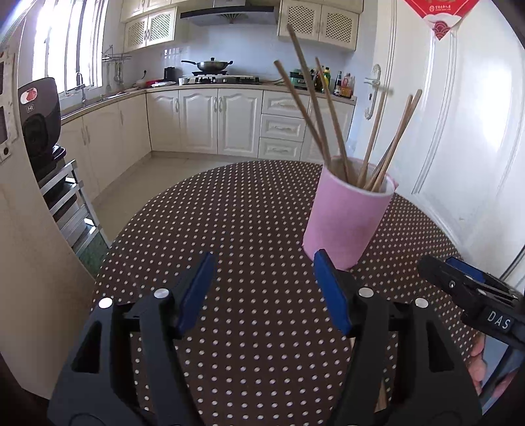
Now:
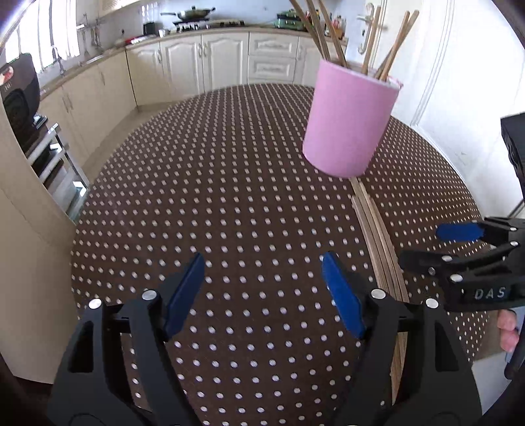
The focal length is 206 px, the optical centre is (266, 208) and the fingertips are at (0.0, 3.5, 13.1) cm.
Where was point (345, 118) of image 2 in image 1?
[342, 220]
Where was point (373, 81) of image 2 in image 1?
[367, 193]
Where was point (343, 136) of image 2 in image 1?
[338, 236]
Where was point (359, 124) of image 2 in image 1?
[354, 226]
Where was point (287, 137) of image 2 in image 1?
[290, 227]
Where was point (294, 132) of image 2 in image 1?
[297, 221]
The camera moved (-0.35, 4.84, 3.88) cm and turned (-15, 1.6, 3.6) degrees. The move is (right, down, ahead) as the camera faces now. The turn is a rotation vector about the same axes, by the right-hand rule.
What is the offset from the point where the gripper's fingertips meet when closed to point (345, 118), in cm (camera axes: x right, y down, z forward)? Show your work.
In image 1: (342, 220)
Lens distortion: too large to triangulate
Estimated depth ≈ 19.3 cm
Right of the camera ≈ 8.4 cm
Down from the camera ≈ -9.6 cm
From the fingertips = (right, down, depth) − fingertips = (8.4, -9.6, 19.3) − (0.0, 3.5, 13.1) = (8.4, -13.1, 6.2) cm
Between the fingers? no
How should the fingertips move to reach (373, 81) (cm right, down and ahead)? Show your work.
In image 1: (367, 193)
Lens distortion: too large to triangulate
Estimated depth ≈ 13.8 cm
Right of the camera ≈ 9.5 cm
Down from the camera ≈ -11.3 cm
From the fingertips = (right, down, depth) − fingertips = (9.5, -11.3, 13.8) − (0.0, 3.5, 13.1) = (9.5, -14.8, 0.7) cm
Between the fingers? no
